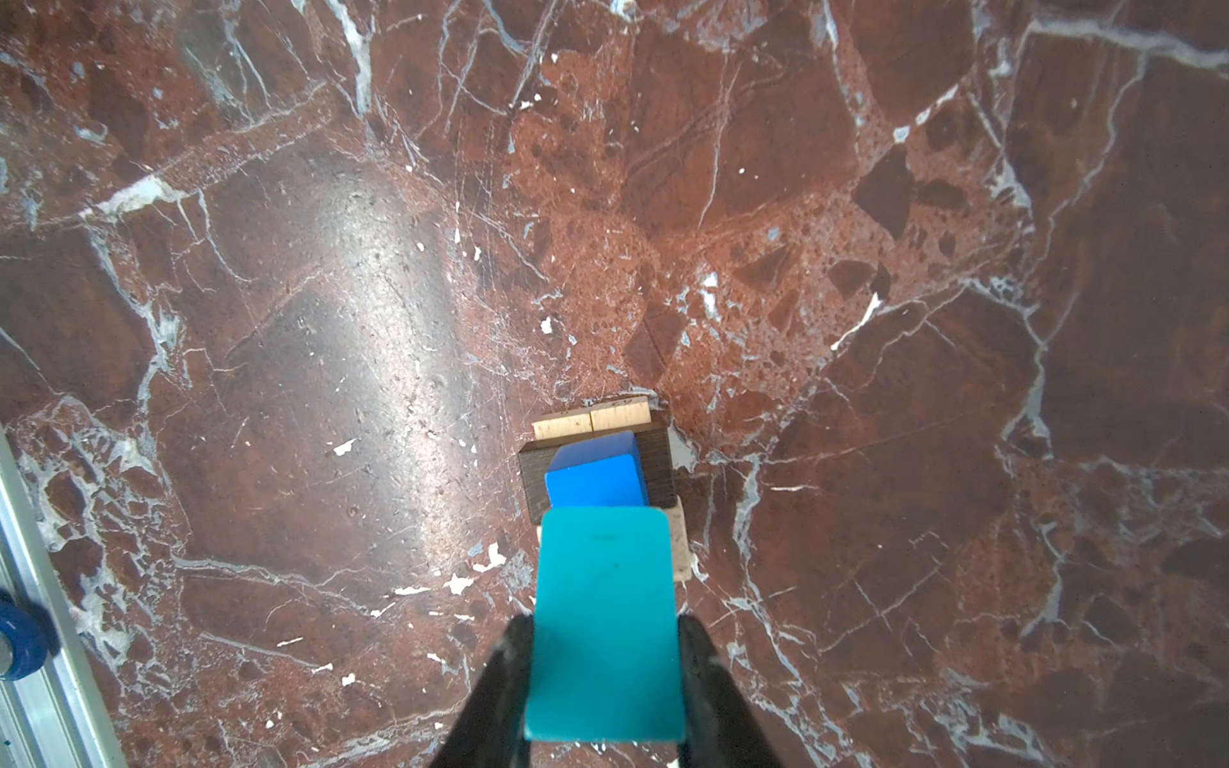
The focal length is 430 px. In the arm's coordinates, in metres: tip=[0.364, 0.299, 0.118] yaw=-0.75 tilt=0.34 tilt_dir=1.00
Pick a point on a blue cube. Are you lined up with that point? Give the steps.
Blue cube: at (599, 475)
Spot straight below the gripper: (594, 634)
Offset right in the picture ≈ -0.001 m
Offset up in the picture ≈ 0.018 m
Picture right, in the arm's axes = (cos(yaw), sin(yaw)) = (cos(-0.75), sin(-0.75)) = (0.732, -0.682)
Picture up, in the arm's axes = (-sin(yaw), cos(yaw)) = (0.682, 0.732)
Move = offset right × picture right + offset up × picture up = -0.001 × (0.732, -0.682) + 0.018 × (0.682, 0.732) = (0.012, 0.014) m
Goal = tip + move = (0.364, 0.299) + (0.012, 0.014) = (0.376, 0.313) m
Length of the move = √(0.012² + 0.014²) = 0.018 m
Lined up (within 0.02 m)? 0.018 < 0.02, so yes
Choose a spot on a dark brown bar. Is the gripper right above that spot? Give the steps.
Dark brown bar: at (532, 475)
Spot straight below the gripper: (594, 634)
Offset right in the picture ≈ -0.029 m
Offset up in the picture ≈ 0.007 m
Picture right, in the arm's axes = (cos(yaw), sin(yaw)) = (cos(-0.75), sin(-0.75)) = (0.732, -0.682)
Picture up, in the arm's axes = (-sin(yaw), cos(yaw)) = (0.682, 0.732)
Move = offset right × picture right + offset up × picture up = -0.029 × (0.732, -0.682) + 0.007 × (0.682, 0.732) = (-0.016, 0.025) m
Goal = tip + move = (0.364, 0.299) + (-0.016, 0.025) = (0.348, 0.324) m
Length of the move = √((-0.016)² + 0.025²) = 0.030 m
Lined up (within 0.02 m)? 0.030 ≥ 0.02, so no
